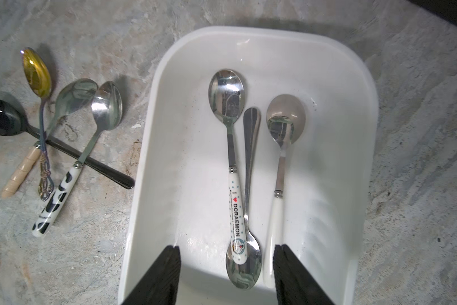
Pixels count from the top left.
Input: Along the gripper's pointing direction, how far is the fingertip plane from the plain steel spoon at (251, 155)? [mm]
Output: Approx. 110mm
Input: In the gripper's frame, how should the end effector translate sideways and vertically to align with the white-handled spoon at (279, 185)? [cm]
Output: Right: 5.7cm; down: 2.9cm
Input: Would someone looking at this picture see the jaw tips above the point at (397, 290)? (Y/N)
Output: Y
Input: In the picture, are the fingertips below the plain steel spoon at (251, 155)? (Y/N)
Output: Y
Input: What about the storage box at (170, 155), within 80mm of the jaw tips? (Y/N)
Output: N
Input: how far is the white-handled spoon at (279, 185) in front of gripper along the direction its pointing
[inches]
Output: Approx. 3.6in
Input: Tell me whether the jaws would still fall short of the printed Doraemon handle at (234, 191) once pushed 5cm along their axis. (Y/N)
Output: Y
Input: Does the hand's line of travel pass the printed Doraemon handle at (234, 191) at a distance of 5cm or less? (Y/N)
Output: Y
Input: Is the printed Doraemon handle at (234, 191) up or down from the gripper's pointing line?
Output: Down
